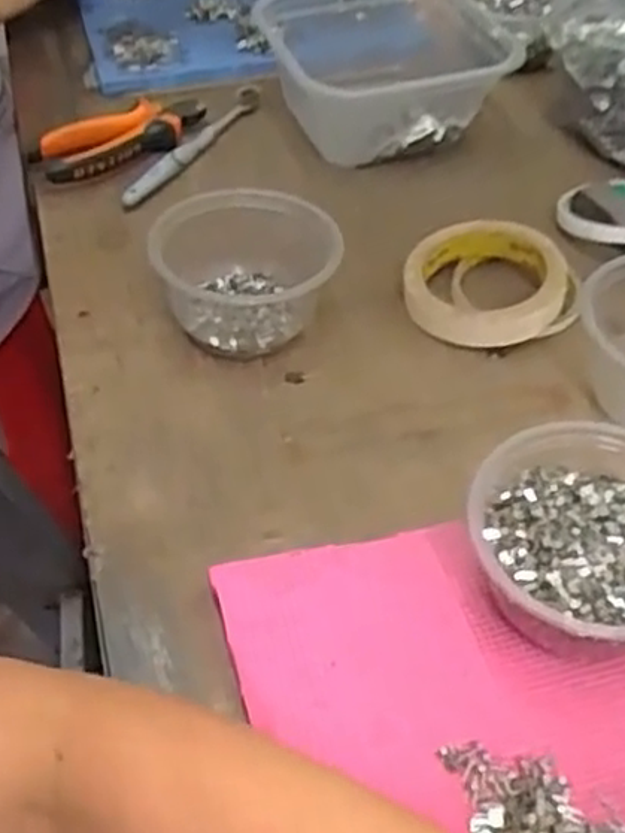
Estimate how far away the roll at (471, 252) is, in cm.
61.6
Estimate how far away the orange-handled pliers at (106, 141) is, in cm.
75.3
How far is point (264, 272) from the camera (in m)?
0.572
